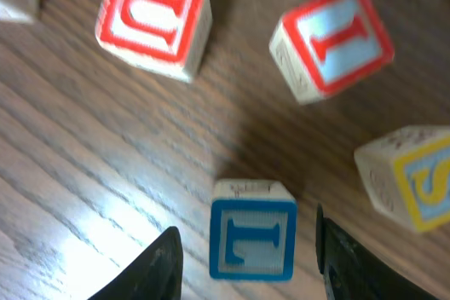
The red-lettered cube @ (331, 47) should sit in the middle of the final image. Trimming is not allowed, only adding canvas: which side, right or left? Right
Camera's-eye view: which sideways move, left or right, would carry the gripper clear of the white cube @ (12, 7)? Right
If a person described the white cube @ (12, 7) as being to the left of the red-lettered cube @ (331, 47) here, did they get it right? Yes
